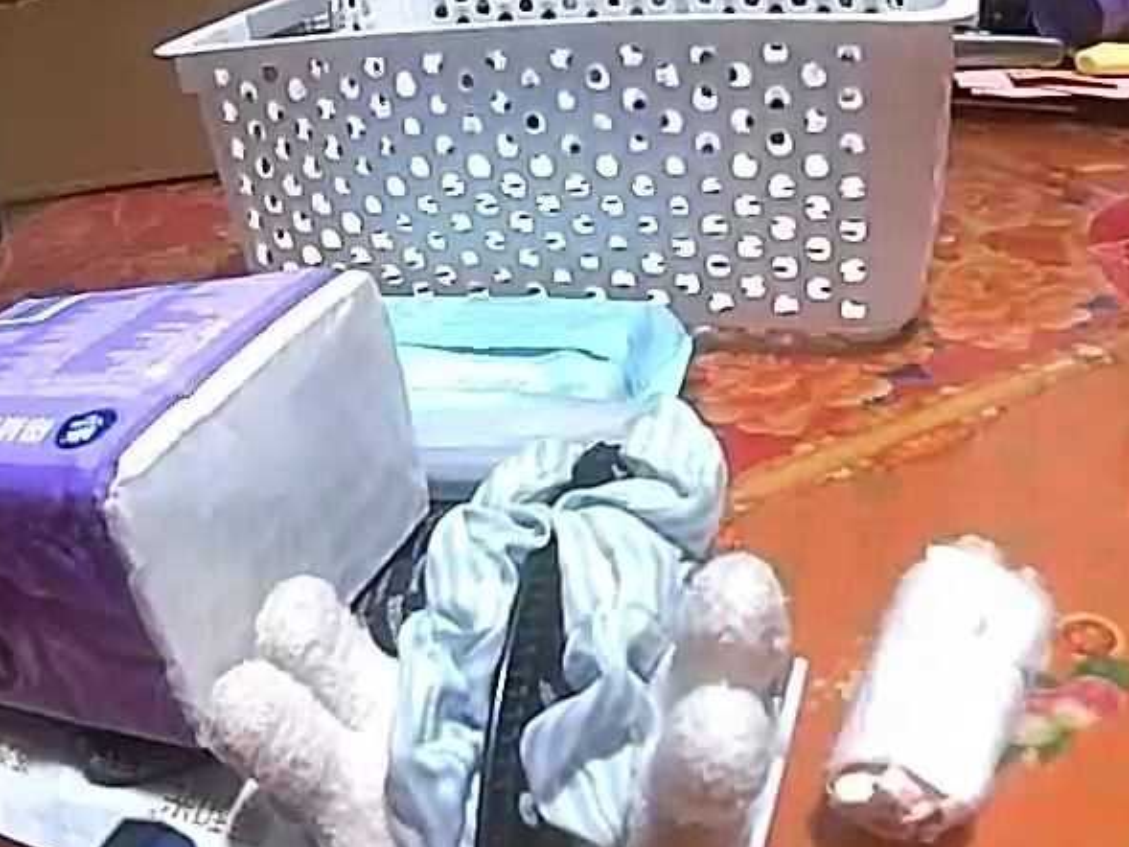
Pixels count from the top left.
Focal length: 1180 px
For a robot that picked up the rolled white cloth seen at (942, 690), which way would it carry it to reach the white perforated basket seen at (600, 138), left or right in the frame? Left
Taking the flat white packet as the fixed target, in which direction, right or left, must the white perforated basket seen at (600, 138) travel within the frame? Left
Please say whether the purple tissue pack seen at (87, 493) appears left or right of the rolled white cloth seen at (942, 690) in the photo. Left
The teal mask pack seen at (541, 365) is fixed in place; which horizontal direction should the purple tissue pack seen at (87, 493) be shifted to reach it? Right
